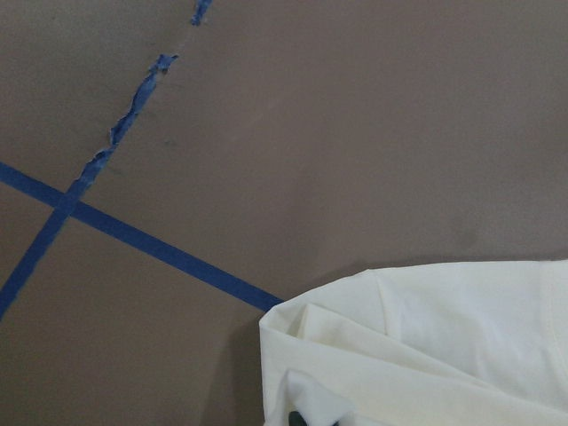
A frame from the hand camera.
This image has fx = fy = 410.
camera-to-spot at pixel (32, 275) distance:
226 mm
nearest pick (the spot at pixel (11, 195), the spot at pixel (91, 21)):
the spot at pixel (11, 195)
the spot at pixel (368, 129) distance from the spot at pixel (91, 21):
197 mm
the spot at pixel (533, 278) distance to camera:
245 mm
direct distance the spot at pixel (533, 278)–the spot at pixel (11, 195):
310 mm
